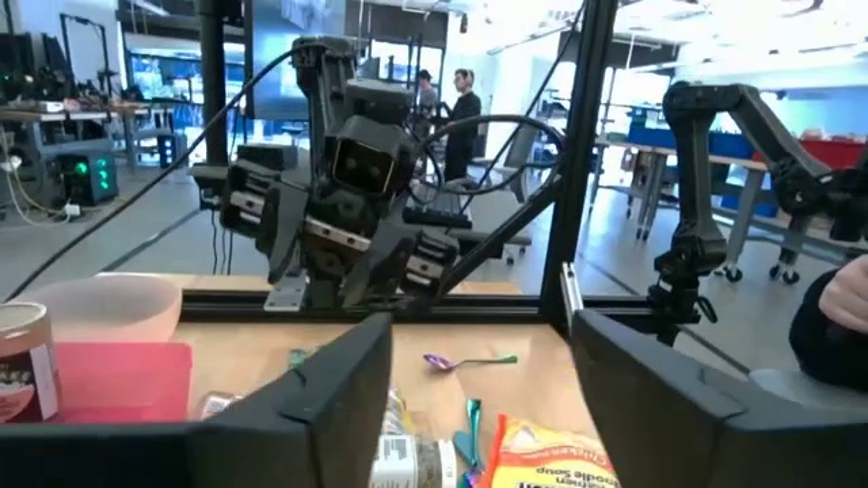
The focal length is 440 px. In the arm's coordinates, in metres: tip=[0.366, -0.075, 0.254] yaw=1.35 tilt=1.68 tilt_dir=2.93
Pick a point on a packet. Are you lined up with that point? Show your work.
Packet: pixel (547, 458)
Going straight down, the gripper lands: below the image
Error right in the image: about 0.101 m
Error up in the image: about 0.221 m
Image right, in the arm's axes = (cos(yaw), sin(yaw)) = (cos(1.35), sin(1.35)) = (0.219, 0.976)
Image up, in the arm's axes = (-sin(yaw), cos(yaw)) = (-0.976, 0.219)
Move = error right * image right + error up * image up = 0.101 * (0.219, 0.976) + 0.221 * (-0.976, 0.219) = (-0.194, 0.147) m
New position = tip + move = (0.366, -0.075) + (-0.194, 0.147) = (0.172, 0.072) m
Length of the move = sqrt((-0.194)^2 + 0.147^2) = 0.243 m
Lined up (within 0.02 m)? 0.243 >= 0.02, so no
